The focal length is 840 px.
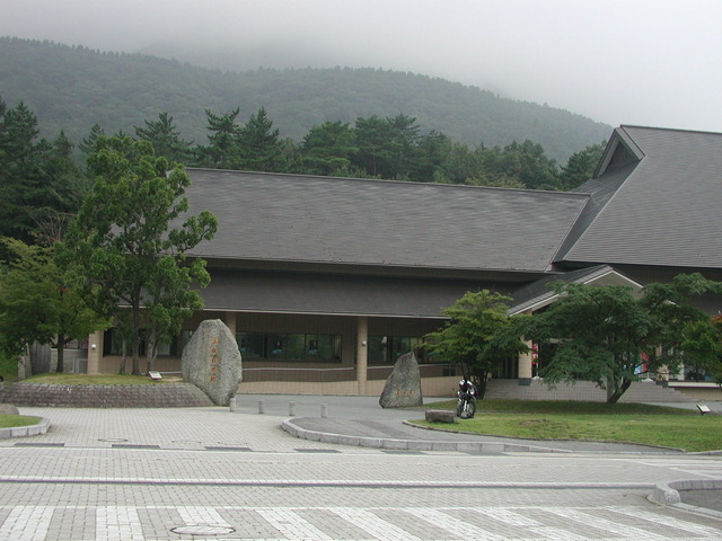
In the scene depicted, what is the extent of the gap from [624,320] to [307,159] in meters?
52.3

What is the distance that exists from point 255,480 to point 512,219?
3182 centimetres

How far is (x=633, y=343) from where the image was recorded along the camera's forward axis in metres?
27.5

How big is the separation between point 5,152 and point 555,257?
44.2m

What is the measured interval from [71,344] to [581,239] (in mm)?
24887

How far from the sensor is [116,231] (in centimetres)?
3662

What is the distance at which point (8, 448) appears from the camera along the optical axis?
48.0ft

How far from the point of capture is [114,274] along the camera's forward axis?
27.3m

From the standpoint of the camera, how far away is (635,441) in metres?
19.5

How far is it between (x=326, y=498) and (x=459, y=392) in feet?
43.1

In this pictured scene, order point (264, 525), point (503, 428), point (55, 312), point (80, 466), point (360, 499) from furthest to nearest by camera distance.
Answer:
point (55, 312)
point (503, 428)
point (80, 466)
point (360, 499)
point (264, 525)

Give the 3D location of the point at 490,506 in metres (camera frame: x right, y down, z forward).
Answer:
(1.60, 2.92, 10.38)

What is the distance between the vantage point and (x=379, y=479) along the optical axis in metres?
12.5

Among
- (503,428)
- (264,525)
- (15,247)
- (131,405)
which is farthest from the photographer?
(15,247)

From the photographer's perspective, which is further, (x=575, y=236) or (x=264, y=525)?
(x=575, y=236)

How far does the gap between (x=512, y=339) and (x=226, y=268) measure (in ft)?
47.4

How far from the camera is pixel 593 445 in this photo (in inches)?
750

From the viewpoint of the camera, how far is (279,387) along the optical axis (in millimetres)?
35188

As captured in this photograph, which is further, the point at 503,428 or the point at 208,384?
the point at 208,384

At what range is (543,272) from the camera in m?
37.1

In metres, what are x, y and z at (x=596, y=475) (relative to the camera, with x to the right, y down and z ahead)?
(3.94, 3.43, 14.07)

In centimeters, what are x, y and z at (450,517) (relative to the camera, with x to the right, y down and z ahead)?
(101, 278, 941)

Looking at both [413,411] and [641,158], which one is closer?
[413,411]
